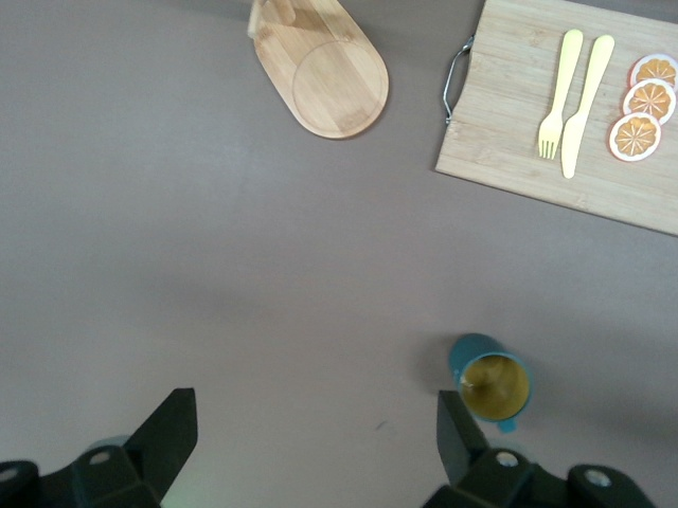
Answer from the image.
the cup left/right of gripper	right
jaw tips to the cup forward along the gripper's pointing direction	35.6 cm
